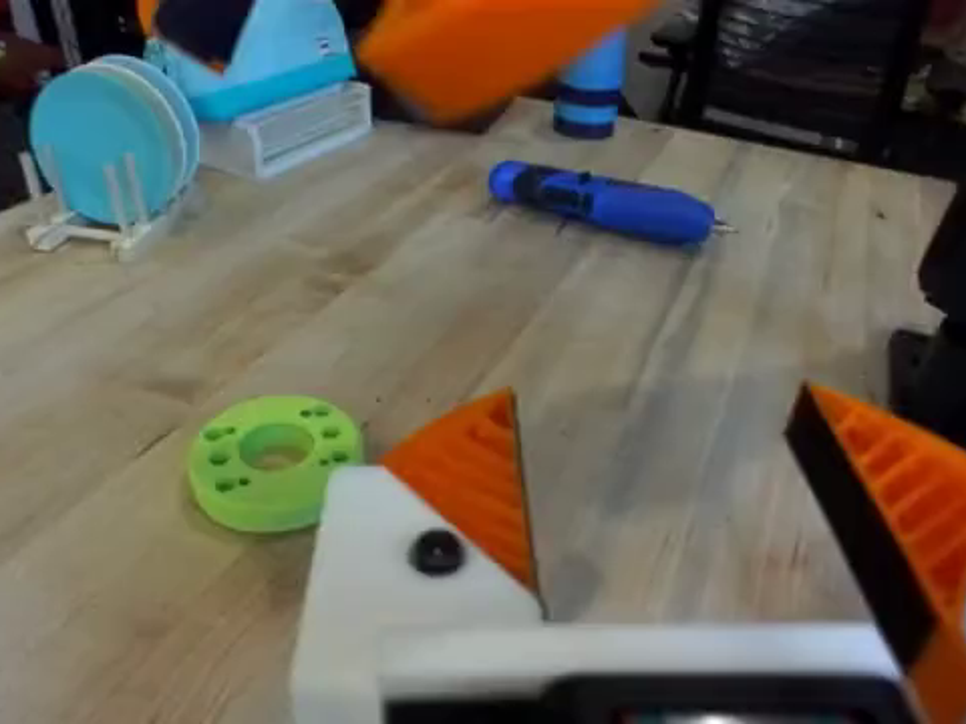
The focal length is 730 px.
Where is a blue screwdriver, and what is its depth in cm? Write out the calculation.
Position in the image: (657, 214)
Endpoints: (490, 181), (733, 230)
Span in pixels = sqrt((733 - 490)**2 + (230 - 181)**2) = 248 px
Physical span ~ 23.5 cm
Distance = focal length * physical span / span in pixels = 730 * 23.5 / 248 = 69.2 cm
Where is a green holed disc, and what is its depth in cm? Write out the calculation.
Position in the image: (272, 445)
Endpoints: (188, 464), (359, 464)
Span in pixels = 359 - 188 = 171 px
Physical span ~ 8.7 cm
Distance = focal length * physical span / span in pixels = 730 * 8.7 / 171 = 37.1 cm
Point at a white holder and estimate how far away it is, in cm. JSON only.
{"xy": [61, 224], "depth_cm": 58.8}
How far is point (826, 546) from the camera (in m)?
0.385
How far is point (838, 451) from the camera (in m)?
0.141
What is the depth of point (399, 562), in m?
0.108
